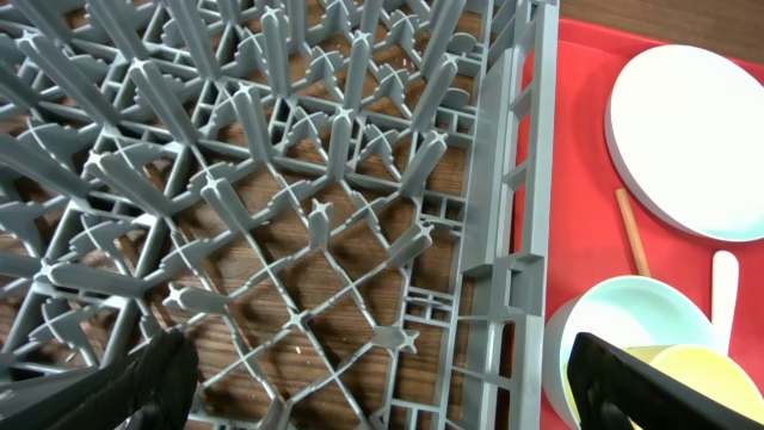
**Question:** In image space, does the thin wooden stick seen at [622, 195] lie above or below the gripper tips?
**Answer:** In the image, the thin wooden stick seen at [622, 195] is above the gripper tips.

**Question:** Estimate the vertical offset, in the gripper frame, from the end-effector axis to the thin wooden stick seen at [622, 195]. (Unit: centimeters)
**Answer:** The up/down move of the end effector in its own frame that lines it up with the thin wooden stick seen at [622, 195] is 5.2 centimeters down.

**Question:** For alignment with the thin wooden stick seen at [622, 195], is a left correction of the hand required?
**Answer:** no

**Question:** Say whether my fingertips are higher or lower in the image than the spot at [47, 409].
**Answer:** The fingertips are higher in the image.

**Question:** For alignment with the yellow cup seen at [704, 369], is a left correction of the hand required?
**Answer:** no

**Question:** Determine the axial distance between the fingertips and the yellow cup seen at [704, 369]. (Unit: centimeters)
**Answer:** For the fingertips to be even with the yellow cup seen at [704, 369], the arm must advance 7.4 centimeters.

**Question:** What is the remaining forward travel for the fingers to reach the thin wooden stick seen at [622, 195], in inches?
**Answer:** Only counting the approach direction, the thin wooden stick seen at [622, 195] is forward of the fingertip plane by 8.8 inches.

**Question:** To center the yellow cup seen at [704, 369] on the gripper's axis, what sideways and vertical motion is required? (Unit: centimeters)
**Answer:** In the gripper's frame, pointing the fingers straight at the yellow cup seen at [704, 369] calls for a shift of 16.9 centimeters right and 8.8 centimeters down.

